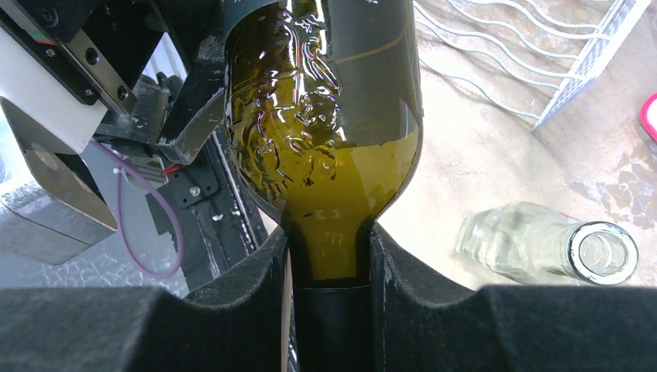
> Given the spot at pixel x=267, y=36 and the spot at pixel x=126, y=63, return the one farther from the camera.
the spot at pixel x=126, y=63
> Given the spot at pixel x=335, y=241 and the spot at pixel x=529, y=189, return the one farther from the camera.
the spot at pixel x=529, y=189
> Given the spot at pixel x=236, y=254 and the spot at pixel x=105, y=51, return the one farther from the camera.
the spot at pixel x=236, y=254
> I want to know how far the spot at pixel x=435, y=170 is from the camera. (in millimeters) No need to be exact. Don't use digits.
four hundred twenty-three millimetres
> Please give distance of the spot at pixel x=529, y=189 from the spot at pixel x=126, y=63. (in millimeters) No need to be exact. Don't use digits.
four hundred thirteen millimetres
